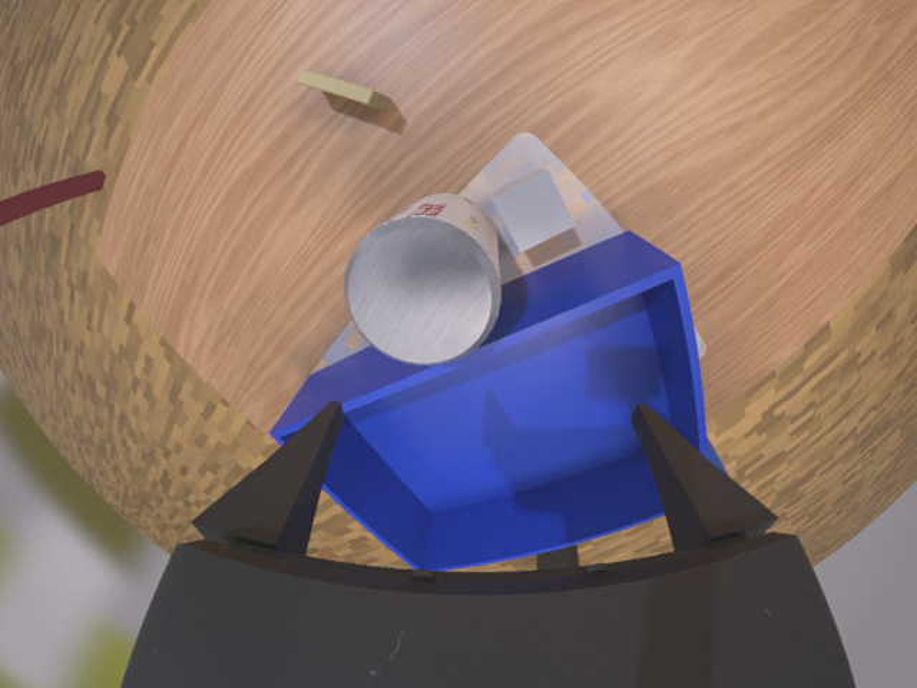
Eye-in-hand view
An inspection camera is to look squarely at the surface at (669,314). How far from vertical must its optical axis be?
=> 90 deg.
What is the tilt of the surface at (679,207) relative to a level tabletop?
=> 0 deg.
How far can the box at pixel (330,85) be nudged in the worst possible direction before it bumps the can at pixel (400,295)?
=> 2.7 inches.
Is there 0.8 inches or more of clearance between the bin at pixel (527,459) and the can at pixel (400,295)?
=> No.
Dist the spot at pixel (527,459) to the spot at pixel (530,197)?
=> 10.0 inches.
